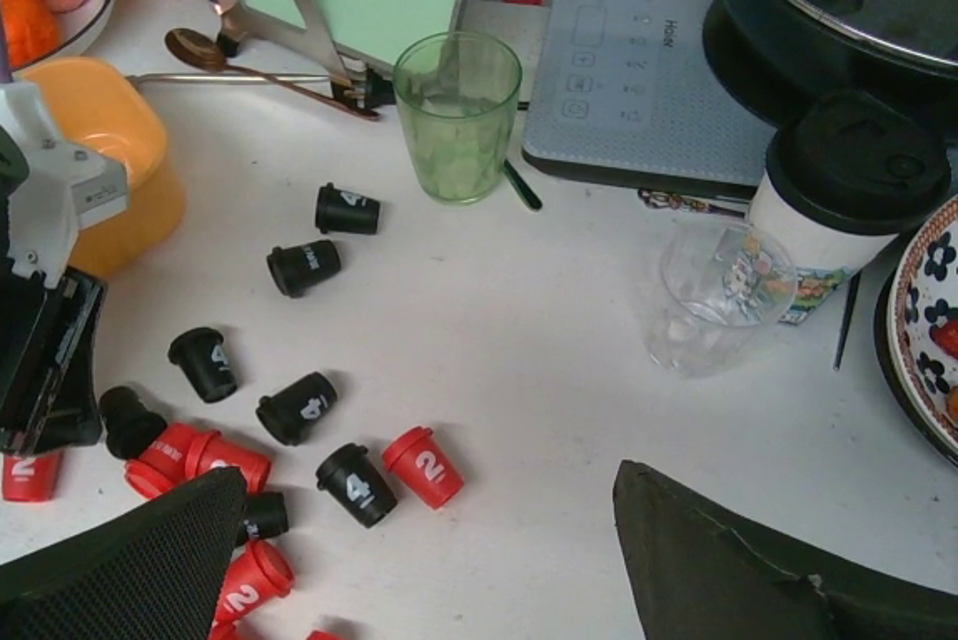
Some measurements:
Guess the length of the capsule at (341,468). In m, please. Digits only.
0.045
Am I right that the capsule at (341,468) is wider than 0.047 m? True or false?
false
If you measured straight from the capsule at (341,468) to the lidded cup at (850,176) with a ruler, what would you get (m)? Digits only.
0.301
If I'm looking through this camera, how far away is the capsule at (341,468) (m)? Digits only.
0.365
